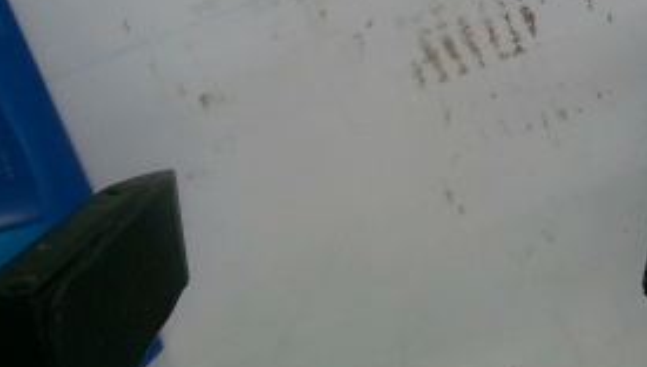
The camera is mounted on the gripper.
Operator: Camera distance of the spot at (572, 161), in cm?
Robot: 27.2
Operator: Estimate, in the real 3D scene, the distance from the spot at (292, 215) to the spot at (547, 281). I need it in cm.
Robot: 14.8
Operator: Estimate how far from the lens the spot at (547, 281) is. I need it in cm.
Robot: 28.3
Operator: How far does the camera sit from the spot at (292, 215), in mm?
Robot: 288
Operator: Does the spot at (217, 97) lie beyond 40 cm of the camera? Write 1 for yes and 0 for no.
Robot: 0
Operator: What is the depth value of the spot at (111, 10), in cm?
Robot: 28.0
